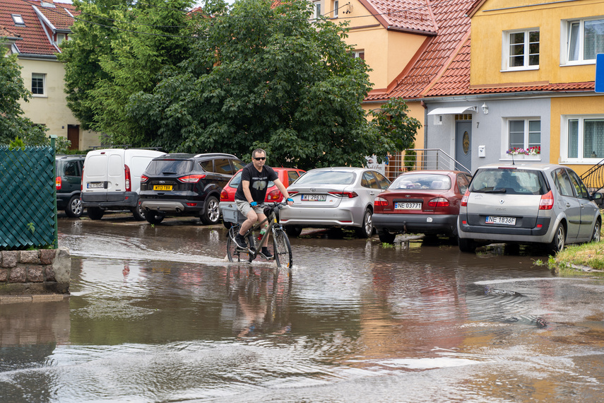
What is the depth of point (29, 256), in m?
9.32
